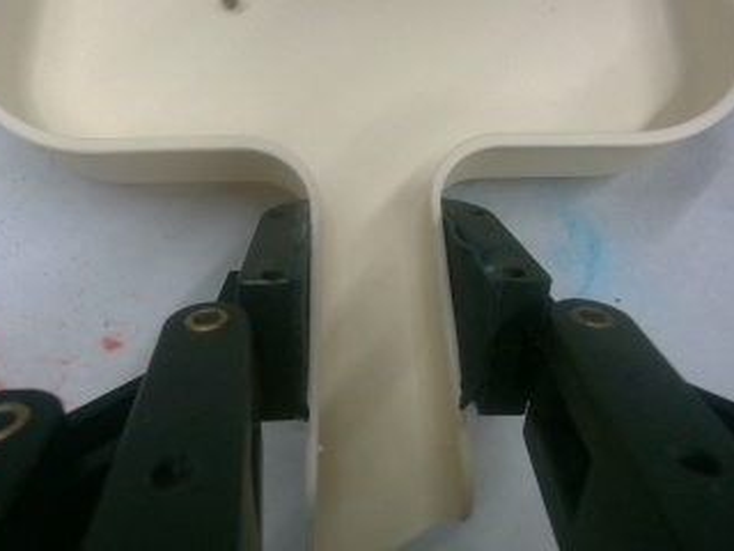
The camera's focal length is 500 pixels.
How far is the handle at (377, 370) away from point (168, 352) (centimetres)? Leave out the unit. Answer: 5
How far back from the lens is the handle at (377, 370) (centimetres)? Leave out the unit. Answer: 10
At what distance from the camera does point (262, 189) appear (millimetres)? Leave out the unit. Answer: 115
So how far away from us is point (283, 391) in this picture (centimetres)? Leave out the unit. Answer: 7
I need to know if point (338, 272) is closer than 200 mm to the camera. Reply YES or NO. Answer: YES.
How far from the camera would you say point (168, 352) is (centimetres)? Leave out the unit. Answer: 6
